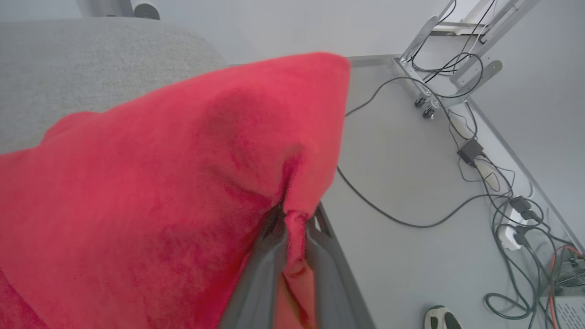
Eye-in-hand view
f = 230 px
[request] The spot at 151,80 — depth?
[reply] 24.6 cm
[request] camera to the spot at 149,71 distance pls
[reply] 25.0 cm
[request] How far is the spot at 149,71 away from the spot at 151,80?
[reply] 1.3 cm
